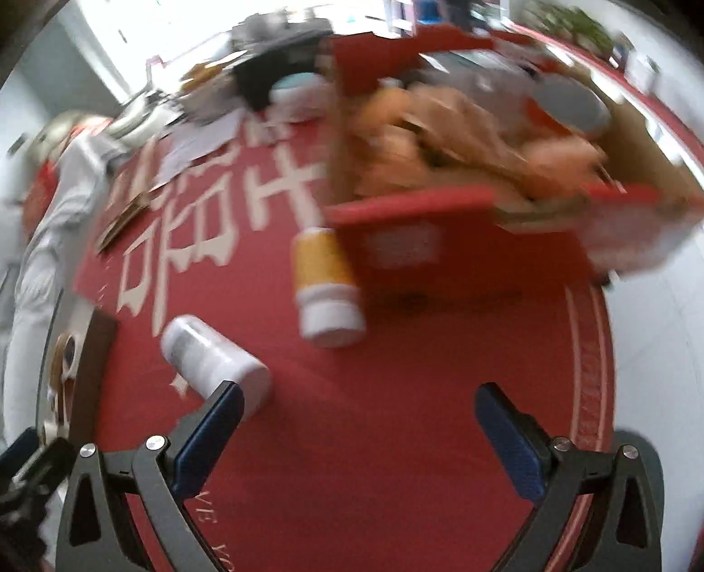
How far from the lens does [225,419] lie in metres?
0.09

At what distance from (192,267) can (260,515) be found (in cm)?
19.7

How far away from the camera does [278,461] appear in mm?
132

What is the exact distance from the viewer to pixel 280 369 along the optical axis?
6.15 inches

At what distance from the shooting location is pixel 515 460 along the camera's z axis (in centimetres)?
6.4

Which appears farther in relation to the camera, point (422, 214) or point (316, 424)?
point (316, 424)

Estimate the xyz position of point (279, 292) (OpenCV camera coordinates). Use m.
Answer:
(-0.047, 0.004, 0.180)

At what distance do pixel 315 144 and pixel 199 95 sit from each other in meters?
0.27

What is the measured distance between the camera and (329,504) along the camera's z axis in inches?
4.56

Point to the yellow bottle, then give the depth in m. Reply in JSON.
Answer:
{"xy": [325, 283], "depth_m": 0.137}

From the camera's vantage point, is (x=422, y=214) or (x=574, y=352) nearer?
(x=422, y=214)

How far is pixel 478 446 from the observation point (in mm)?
114

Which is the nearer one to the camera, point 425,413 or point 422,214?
point 422,214

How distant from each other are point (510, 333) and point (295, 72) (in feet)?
1.26

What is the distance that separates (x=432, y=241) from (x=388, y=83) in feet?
0.72

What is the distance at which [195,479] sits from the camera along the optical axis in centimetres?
5.9

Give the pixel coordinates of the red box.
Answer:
(450, 246)

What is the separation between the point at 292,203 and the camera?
0.705 feet

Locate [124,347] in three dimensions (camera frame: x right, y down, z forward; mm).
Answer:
(-218, 54, 198)
